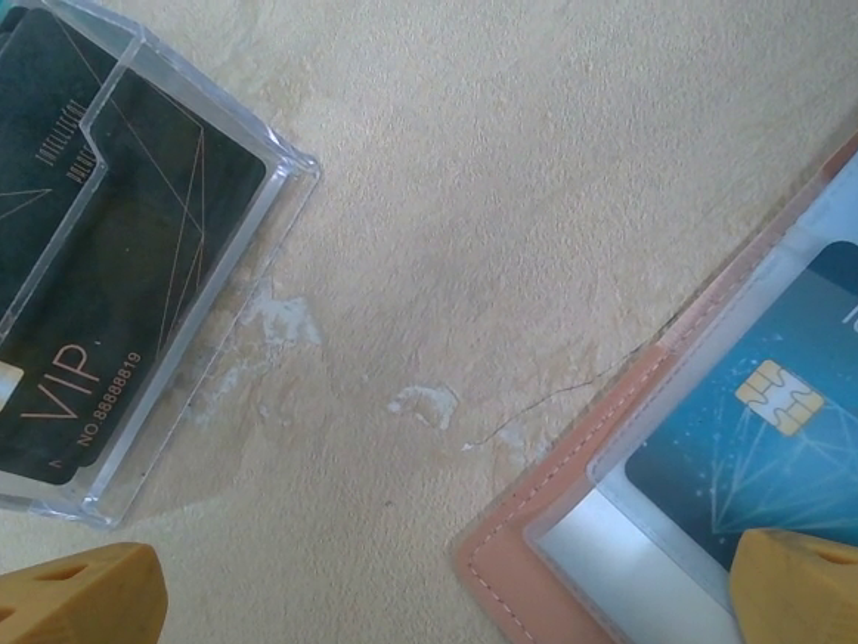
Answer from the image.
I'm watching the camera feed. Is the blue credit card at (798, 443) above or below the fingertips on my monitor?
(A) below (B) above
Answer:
(B)
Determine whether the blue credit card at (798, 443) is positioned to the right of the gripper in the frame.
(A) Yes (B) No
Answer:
(A)
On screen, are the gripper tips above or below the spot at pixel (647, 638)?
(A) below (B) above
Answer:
(B)
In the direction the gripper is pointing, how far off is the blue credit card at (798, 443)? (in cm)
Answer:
0.8 centimeters.
